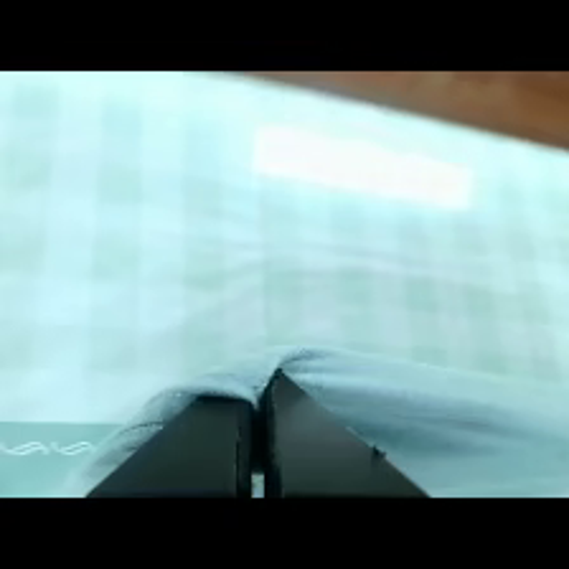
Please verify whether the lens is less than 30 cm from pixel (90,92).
nope
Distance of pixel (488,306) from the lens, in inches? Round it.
26
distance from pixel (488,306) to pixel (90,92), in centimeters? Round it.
46
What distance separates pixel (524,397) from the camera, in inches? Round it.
25
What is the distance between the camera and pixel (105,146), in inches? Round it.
22
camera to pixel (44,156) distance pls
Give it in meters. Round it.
0.53
